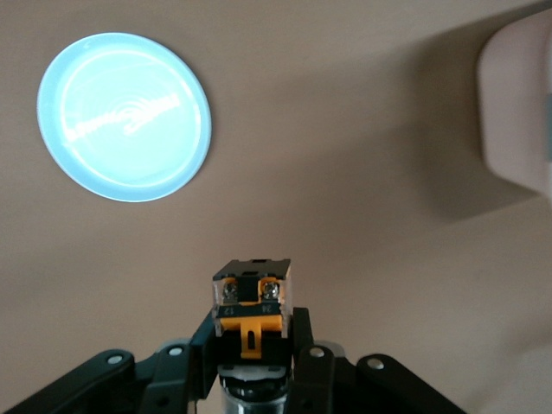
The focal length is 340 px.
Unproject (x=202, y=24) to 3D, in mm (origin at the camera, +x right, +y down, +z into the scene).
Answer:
(-81, -203, 374)

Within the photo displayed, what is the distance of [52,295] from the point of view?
0.448m

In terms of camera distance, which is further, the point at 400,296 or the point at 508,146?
the point at 400,296

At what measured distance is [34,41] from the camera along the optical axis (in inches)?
14.17

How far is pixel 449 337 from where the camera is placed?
1.819 feet

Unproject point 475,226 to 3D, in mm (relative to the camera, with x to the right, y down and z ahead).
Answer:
(298, 30, 495)

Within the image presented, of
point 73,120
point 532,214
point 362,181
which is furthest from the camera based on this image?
point 532,214

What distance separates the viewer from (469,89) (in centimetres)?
43.1

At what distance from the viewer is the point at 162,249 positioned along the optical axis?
1.467 feet

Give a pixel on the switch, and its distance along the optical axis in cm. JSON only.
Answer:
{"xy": [252, 298], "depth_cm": 12.8}

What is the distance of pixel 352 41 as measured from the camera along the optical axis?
39.7 centimetres

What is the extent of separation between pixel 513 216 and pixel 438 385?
0.325m

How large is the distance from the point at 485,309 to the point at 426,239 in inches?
7.23

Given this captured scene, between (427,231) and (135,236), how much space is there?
409 millimetres

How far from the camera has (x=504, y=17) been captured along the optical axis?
1.345 feet

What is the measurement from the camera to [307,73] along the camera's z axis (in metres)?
0.402

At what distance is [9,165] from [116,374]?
1.330 ft

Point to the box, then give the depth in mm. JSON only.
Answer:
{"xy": [518, 113], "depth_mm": 359}

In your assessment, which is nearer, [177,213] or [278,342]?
[278,342]
